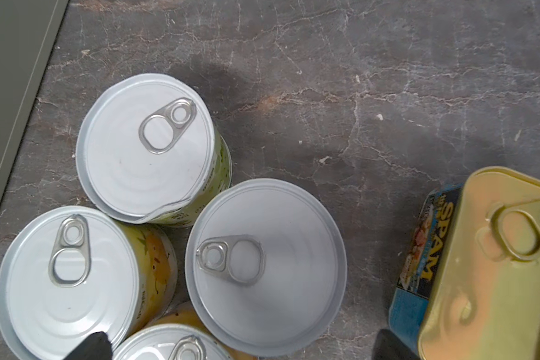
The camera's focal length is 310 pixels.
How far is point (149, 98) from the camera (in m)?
0.166
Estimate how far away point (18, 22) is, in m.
0.219
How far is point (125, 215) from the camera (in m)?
0.158
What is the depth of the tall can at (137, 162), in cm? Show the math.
Actual span ≈ 7.5 cm
Opposite edges: (84, 191), (212, 122)
Apparent span = √((212 - 84)² + (191 - 122)²) = 145 px
Depth = focal length · actual span / apparent span = 310 · 7.5 / 145 = 16.0 cm
